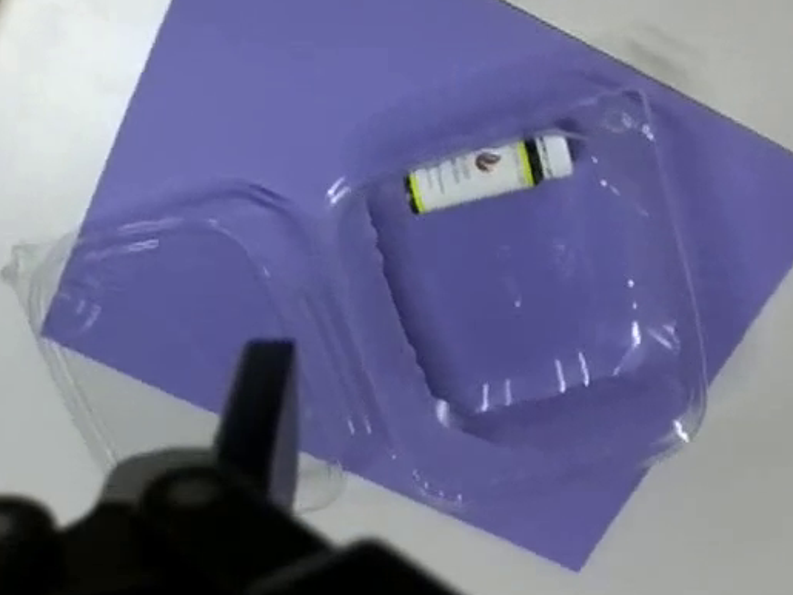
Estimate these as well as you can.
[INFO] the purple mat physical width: 33cm
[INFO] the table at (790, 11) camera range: 52cm
